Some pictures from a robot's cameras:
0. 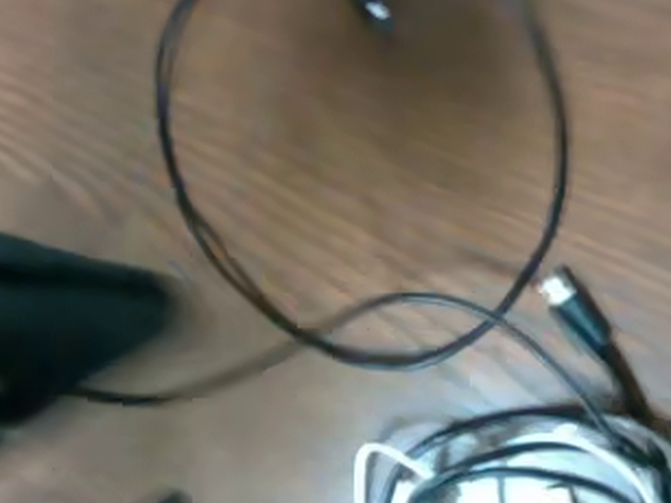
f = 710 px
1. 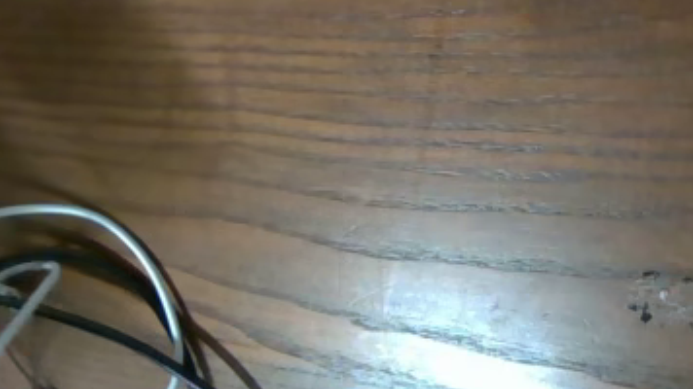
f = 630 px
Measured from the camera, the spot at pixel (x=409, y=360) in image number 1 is 20.7 cm away.
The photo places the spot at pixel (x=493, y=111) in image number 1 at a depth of 17.8 cm.
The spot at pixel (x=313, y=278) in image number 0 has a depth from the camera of 40.4 cm.
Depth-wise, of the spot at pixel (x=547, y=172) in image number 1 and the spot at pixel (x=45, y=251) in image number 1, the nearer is the spot at pixel (x=547, y=172) in image number 1.
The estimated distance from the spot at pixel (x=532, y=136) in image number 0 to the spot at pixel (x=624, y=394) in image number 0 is 13.1 cm.
